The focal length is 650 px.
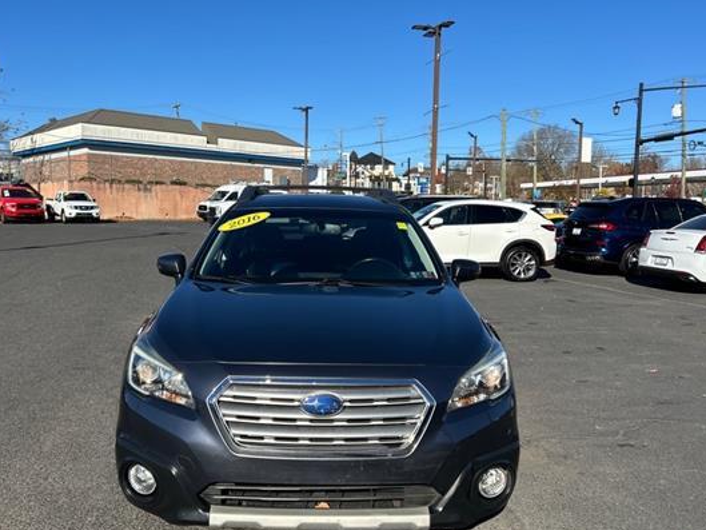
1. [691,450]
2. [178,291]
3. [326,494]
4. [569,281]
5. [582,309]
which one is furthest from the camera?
[569,281]

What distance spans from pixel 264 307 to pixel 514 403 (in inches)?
50.9

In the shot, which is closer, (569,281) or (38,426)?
(38,426)

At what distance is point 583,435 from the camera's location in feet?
15.3

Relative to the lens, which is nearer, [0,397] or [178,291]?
[178,291]

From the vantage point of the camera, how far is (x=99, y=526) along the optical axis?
10.6 ft

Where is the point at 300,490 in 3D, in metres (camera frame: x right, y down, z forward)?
(-0.21, 0.90, 2.59)

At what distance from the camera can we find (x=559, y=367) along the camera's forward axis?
650 centimetres

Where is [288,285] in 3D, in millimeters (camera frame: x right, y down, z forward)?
(-374, 117, 3799)

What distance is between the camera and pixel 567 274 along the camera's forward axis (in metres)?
15.4

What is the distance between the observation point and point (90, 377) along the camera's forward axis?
5.77 meters

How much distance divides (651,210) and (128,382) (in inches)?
585

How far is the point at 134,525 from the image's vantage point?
128 inches

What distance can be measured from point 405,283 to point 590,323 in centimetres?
578

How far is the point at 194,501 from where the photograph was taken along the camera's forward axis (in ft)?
8.62

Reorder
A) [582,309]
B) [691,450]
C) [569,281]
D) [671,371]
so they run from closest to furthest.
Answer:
[691,450] < [671,371] < [582,309] < [569,281]

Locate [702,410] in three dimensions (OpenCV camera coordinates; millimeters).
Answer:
(2778, 1158, 5294)

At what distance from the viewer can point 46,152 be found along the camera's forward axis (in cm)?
7043

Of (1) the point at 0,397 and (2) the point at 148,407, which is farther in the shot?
(1) the point at 0,397

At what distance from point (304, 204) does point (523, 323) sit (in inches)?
197

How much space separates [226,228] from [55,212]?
120ft

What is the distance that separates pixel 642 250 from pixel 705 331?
4.59m

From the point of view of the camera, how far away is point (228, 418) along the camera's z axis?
265cm
